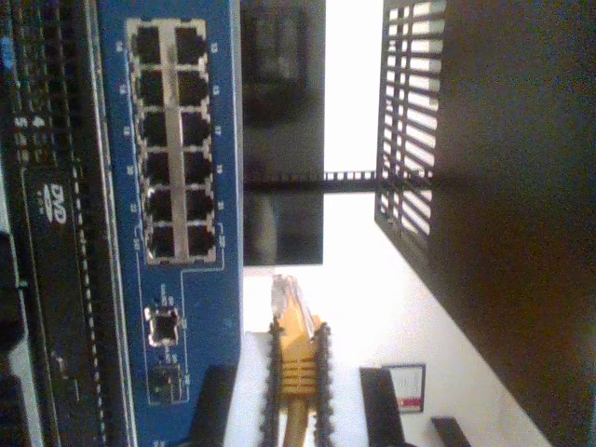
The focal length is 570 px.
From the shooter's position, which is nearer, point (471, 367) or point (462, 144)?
point (462, 144)

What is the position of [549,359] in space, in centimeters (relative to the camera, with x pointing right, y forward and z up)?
(13.2, 30.8, -7.5)

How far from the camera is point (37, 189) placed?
0.191 m

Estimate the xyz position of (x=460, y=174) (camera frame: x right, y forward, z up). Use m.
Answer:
(0.115, 0.422, 0.035)

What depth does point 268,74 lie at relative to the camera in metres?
0.953

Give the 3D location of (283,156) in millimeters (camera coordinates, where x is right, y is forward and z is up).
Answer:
(-38, 1013, 116)

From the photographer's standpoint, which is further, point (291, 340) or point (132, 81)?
point (132, 81)

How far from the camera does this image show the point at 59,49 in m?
0.181

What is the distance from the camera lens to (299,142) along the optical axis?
3.310ft

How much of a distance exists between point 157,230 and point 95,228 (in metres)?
0.023

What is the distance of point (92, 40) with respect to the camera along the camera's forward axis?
18.3cm

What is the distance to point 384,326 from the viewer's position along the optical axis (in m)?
5.145

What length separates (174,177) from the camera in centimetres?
20.8

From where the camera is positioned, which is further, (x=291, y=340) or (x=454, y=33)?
(x=454, y=33)

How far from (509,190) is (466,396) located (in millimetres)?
6036

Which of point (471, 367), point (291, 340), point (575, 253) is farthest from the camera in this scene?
point (471, 367)

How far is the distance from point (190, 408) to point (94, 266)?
2.98 inches

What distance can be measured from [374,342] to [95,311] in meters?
5.168

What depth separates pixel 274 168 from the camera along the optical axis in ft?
3.336

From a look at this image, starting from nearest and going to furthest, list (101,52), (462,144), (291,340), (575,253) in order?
(291,340) → (101,52) → (575,253) → (462,144)

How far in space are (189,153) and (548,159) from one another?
0.197m

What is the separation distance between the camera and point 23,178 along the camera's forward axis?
0.621 ft

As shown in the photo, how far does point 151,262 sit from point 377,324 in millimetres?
5018
